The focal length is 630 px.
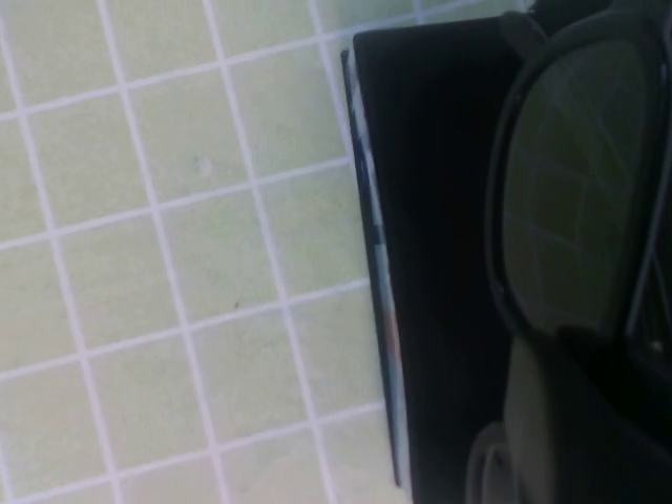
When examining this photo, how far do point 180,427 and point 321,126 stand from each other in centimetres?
13.5

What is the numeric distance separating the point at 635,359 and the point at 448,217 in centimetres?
14.5

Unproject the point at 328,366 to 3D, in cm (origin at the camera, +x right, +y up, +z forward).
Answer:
(-0.2, -4.1, 25.9)

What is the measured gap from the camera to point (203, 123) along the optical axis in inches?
10.10

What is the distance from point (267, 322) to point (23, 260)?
0.099m

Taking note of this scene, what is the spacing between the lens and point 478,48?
0.792ft

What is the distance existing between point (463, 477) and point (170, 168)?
6.46 inches

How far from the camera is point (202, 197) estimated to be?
25.6cm

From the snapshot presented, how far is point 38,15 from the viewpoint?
0.255m

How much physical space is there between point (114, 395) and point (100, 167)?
9.1 centimetres

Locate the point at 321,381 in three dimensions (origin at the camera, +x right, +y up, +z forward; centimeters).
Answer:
(-0.5, -4.7, 25.9)

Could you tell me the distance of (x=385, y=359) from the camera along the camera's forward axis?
252 mm

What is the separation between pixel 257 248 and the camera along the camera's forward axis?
10.14 inches

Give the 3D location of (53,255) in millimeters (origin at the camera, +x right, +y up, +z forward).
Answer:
(-111, 4, 254)

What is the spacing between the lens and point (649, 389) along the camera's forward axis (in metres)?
0.089

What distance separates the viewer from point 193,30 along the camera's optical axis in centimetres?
25.7

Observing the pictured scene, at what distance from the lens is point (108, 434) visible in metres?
0.256

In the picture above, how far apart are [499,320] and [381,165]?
0.240 ft
